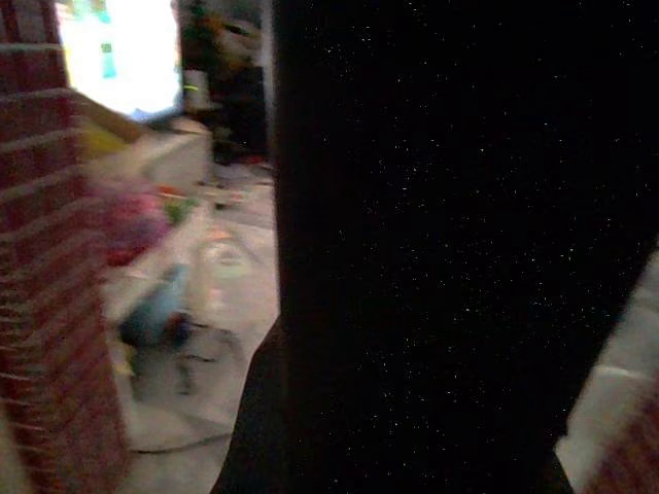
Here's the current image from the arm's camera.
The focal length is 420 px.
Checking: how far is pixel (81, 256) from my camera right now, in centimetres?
60.4 centimetres
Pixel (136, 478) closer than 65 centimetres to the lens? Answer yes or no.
No
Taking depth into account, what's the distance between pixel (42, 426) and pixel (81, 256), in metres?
0.243 metres
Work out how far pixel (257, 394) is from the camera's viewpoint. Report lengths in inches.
2.7 inches
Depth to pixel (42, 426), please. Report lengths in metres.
0.596 metres
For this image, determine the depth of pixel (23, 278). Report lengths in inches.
19.8 inches
